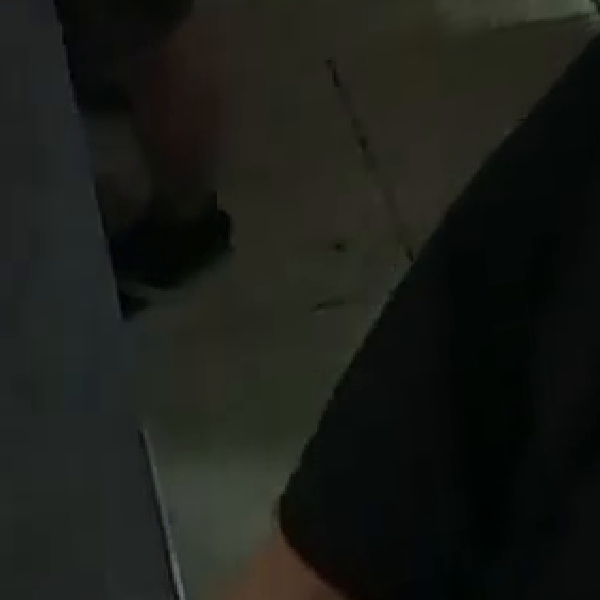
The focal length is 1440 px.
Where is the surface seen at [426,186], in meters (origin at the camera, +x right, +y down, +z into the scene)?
(0.157, -0.143, 1.824)

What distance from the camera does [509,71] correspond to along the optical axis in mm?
1949

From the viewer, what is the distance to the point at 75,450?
2.210 feet

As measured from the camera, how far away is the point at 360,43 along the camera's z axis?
185.4cm

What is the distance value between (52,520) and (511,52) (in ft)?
4.77

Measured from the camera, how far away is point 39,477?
665 mm

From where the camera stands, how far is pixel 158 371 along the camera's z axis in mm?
1668

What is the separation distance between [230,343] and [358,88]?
0.38 metres

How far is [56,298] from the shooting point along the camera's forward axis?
0.84m

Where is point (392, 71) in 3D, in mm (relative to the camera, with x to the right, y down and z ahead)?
(119, -296, 1872)

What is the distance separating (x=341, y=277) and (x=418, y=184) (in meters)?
0.17

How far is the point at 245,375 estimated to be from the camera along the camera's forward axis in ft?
5.52

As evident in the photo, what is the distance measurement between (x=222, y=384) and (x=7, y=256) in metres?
0.87

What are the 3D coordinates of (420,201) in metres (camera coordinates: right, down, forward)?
(0.148, -0.123, 1.811)

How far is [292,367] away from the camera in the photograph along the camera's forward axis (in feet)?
5.56

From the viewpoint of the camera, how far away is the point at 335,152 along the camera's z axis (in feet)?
5.75
